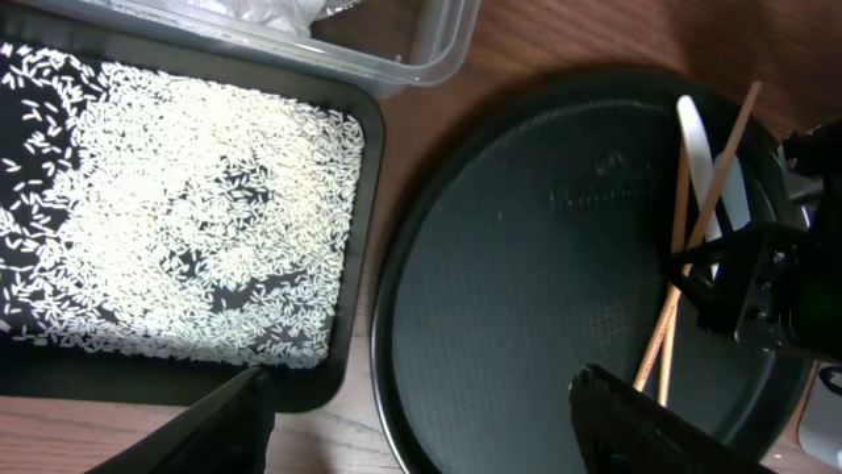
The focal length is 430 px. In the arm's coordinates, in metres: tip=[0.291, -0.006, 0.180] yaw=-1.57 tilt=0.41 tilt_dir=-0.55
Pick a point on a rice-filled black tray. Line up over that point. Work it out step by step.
Rice-filled black tray: at (48, 369)
Going straight down, the gripper lands at: (360, 258)
Error right in the image ≈ -0.175 m
Error up in the image ≈ -0.059 m
Image right, in the arm's axes = (cos(yaw), sin(yaw)) = (cos(-1.57), sin(-1.57)) = (0.001, -1.000)
Image up, in the arm's axes = (-sin(yaw), cos(yaw)) = (1.000, 0.001)
Move = error right × image right + error up × image up = -0.175 × (0.001, -1.000) + (-0.059) × (1.000, 0.001) = (-0.059, 0.175) m
Goal = tip + move = (0.291, -0.006) + (-0.059, 0.175) = (0.232, 0.169) m
Length of the move = √((-0.059)² + 0.175²) = 0.185 m
Lined up before moving (within 0.02 m)? 0.185 ≥ 0.02, so no
